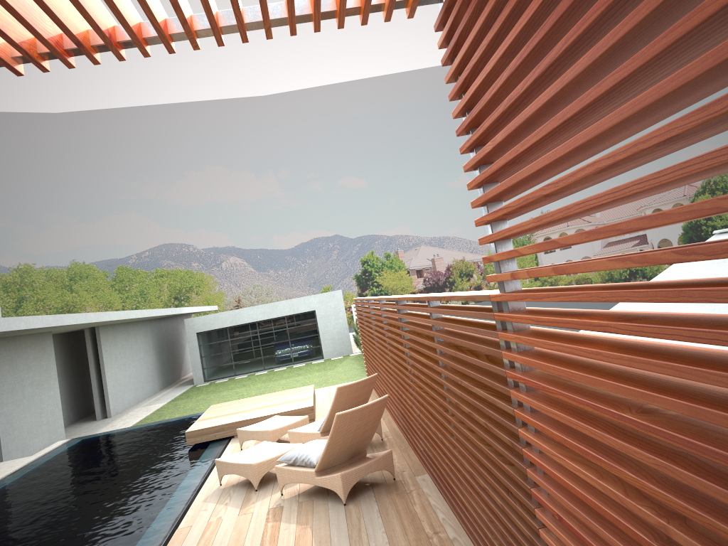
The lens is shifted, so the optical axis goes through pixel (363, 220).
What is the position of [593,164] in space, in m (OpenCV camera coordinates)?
(0.60, -0.15, 1.64)

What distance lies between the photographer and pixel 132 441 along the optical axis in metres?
11.3

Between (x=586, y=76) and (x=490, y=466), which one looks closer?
(x=586, y=76)

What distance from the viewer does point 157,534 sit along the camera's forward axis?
19.3ft

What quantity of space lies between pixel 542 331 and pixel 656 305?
11.5 meters

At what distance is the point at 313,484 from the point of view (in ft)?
19.5

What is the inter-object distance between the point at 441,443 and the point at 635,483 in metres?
3.53

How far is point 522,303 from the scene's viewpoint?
107 inches

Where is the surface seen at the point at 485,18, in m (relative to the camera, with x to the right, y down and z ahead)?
(0.44, -0.73, 2.26)

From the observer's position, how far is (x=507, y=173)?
8.43ft

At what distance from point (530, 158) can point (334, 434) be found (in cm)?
418

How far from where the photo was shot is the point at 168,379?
1117 inches

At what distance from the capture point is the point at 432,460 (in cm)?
564

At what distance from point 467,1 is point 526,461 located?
202 centimetres

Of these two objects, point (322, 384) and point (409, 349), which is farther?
point (322, 384)

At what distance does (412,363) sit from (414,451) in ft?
5.43

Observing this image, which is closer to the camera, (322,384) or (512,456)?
(512,456)

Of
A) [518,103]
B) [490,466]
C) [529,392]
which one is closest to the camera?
[518,103]

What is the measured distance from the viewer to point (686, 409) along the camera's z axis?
141cm

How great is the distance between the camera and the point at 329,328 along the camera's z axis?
2709cm

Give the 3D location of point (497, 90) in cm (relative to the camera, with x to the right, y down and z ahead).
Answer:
(48, -47, 227)

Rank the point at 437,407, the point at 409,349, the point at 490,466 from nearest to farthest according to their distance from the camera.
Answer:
1. the point at 490,466
2. the point at 437,407
3. the point at 409,349

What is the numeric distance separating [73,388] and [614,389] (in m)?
22.9
